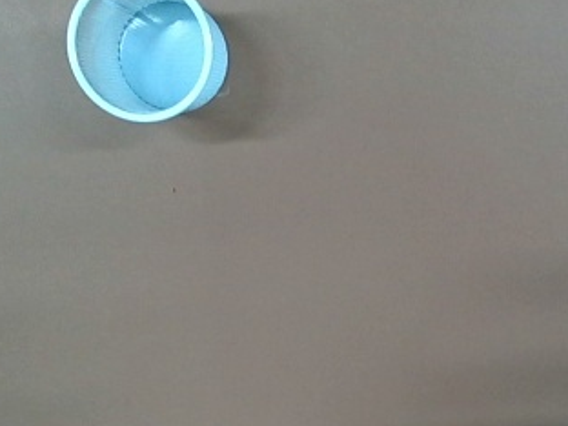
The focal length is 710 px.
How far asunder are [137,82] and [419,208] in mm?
236

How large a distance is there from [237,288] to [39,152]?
186 millimetres

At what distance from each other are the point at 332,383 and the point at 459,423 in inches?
4.57

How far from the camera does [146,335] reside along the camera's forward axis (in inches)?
23.08

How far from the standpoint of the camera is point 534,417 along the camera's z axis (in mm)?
577

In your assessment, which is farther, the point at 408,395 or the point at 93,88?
the point at 408,395

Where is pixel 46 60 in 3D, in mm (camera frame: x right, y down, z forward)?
(-177, -113, 559)

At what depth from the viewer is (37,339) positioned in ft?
1.94

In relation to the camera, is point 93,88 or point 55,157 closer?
point 93,88

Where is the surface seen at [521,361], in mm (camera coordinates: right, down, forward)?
(200, 124, 570)

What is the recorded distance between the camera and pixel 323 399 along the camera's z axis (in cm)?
58.5

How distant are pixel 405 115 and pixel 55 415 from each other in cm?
38.3

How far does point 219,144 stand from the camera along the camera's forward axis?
1.837 ft

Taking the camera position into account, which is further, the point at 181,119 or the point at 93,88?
the point at 181,119

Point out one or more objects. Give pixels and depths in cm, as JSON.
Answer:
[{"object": "blue cup", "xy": [142, 46], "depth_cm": 54.9}]

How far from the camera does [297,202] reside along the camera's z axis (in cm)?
56.3

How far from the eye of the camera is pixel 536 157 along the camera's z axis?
54.6 centimetres

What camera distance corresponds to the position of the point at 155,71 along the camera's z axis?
55.2 centimetres
